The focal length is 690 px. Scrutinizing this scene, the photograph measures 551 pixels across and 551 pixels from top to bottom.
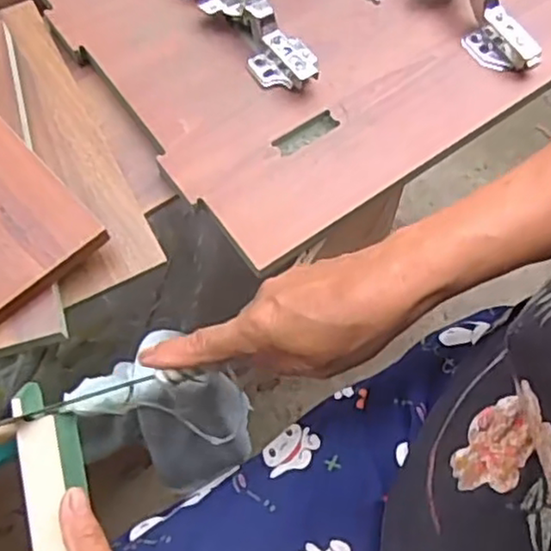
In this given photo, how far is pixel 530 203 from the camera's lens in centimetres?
35.8

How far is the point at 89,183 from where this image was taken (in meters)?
0.505

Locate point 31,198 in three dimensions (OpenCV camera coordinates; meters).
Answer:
(-0.160, -0.052, 0.464)

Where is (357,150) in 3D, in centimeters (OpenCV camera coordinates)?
(6.3, -9.5, 51.3)

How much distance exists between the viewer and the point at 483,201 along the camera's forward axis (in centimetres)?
37.4

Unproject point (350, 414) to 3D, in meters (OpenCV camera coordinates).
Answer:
(0.051, 0.092, 0.453)

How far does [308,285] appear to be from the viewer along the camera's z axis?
383mm

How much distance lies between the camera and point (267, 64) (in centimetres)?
53.4

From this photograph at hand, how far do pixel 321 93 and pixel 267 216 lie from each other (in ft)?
0.371

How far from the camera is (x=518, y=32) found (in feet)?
1.742

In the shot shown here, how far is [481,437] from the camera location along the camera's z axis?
336 millimetres

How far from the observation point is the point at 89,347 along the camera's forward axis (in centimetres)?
89.1

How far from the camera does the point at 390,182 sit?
50.2cm
